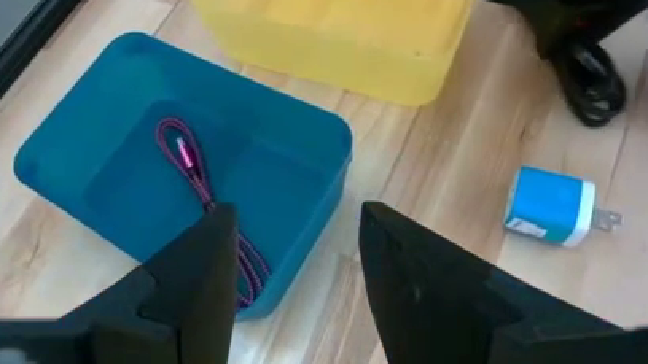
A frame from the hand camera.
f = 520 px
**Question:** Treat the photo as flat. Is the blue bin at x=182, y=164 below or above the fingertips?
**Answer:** Above

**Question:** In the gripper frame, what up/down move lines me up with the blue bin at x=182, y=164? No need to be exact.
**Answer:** 3 inches down

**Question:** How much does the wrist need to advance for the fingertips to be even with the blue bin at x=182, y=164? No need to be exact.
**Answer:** Approx. 9 inches

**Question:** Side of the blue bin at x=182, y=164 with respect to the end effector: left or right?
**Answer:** Left

